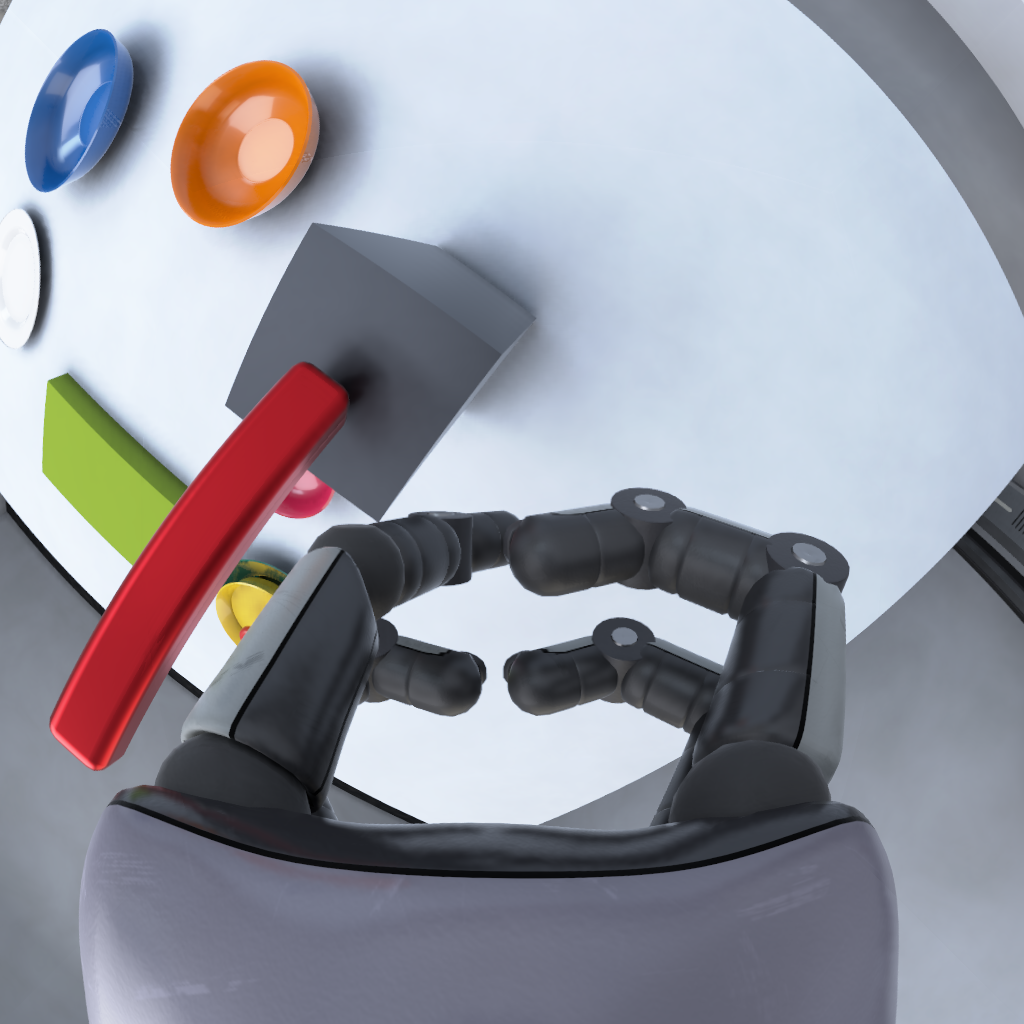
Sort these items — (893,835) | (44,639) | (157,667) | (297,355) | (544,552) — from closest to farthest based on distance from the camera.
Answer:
(544,552)
(157,667)
(297,355)
(893,835)
(44,639)

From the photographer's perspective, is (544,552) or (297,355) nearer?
(544,552)

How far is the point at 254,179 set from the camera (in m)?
0.272

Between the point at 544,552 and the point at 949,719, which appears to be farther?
the point at 949,719

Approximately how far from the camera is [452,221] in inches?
11.39

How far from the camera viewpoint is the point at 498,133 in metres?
0.255

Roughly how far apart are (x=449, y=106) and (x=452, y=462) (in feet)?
0.919

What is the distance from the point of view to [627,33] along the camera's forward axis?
20.3 centimetres

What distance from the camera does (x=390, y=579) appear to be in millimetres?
80

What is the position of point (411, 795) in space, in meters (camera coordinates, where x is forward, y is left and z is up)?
(0.652, 0.161, -0.454)

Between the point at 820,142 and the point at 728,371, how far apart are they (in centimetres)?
20.5

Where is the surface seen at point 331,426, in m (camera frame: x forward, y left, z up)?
(0.151, 0.061, 0.029)

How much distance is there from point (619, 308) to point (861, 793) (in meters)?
1.396

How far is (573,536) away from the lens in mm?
85

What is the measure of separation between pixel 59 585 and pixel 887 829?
3588 mm

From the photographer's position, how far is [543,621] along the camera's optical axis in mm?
443

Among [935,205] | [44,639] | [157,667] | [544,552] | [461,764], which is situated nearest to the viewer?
[544,552]

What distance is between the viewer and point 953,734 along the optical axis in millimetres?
740

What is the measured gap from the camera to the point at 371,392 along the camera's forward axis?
17.2 cm

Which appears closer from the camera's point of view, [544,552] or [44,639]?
[544,552]

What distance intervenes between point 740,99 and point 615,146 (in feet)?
0.350

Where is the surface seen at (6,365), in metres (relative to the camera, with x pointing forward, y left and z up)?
(0.378, 0.738, 0.214)

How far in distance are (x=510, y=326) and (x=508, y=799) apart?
658 mm
